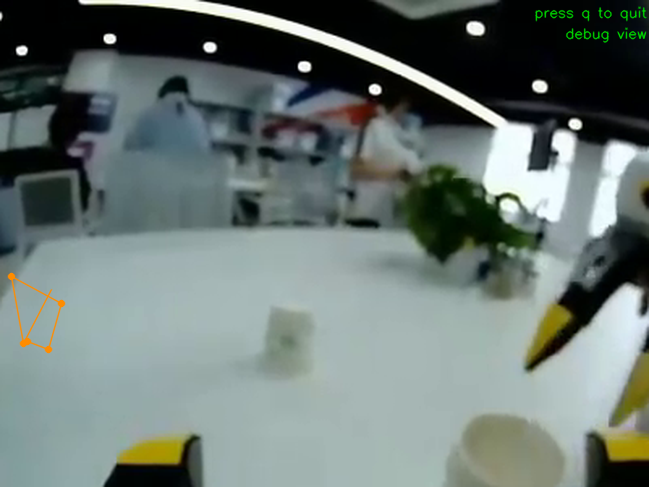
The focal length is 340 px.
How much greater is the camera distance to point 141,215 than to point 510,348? roughly 50.3 cm
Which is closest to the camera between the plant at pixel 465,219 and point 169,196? the plant at pixel 465,219
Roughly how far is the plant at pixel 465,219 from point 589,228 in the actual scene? roughly 469.5 cm
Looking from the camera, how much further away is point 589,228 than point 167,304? roughly 341.2 cm
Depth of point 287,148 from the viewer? roughly 531.8 cm
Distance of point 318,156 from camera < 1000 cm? yes
